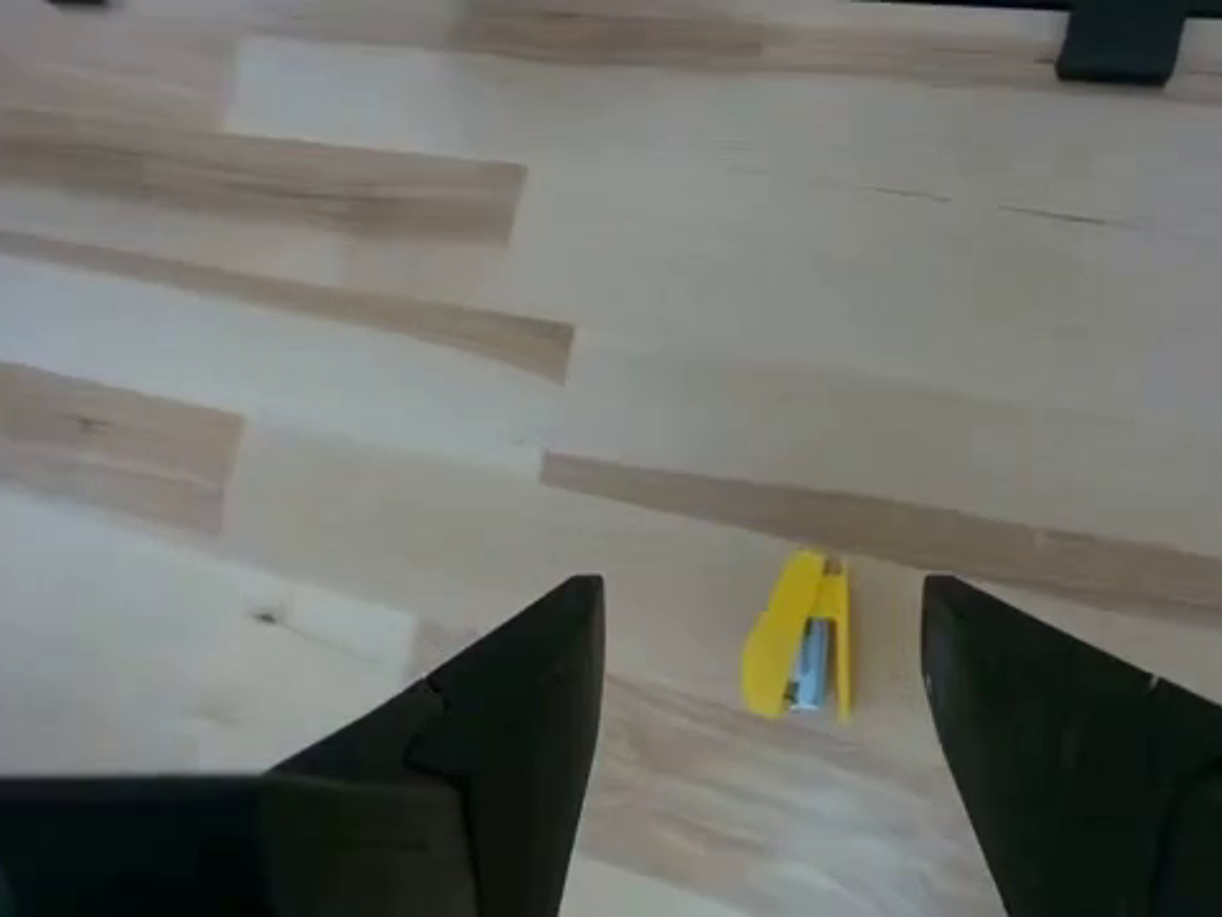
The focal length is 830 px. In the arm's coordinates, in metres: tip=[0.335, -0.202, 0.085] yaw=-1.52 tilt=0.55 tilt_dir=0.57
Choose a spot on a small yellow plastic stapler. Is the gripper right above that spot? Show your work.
Small yellow plastic stapler: pixel (795, 635)
Going straight down, the gripper lands at: (847, 591)
Offset right in the image ~ -0.011 m
Offset up in the image ~ -0.009 m
Image right, in the arm's axes = (cos(yaw), sin(yaw)) = (cos(-1.52), sin(-1.52)) = (0.051, -0.999)
Image up, in the arm's axes = (-sin(yaw), cos(yaw)) = (0.999, 0.051)
Move = offset right * image right + offset up * image up = -0.011 * (0.051, -0.999) + (-0.009) * (0.999, 0.051) = (-0.010, 0.011) m
Target = tip + move = (0.335, -0.202) + (-0.010, 0.011) = (0.325, -0.191) m
Length of the move = sqrt((-0.010)**2 + 0.011**2) = 0.015 m
Lined up (within 0.02 m)? 0.015 < 0.02, so yes
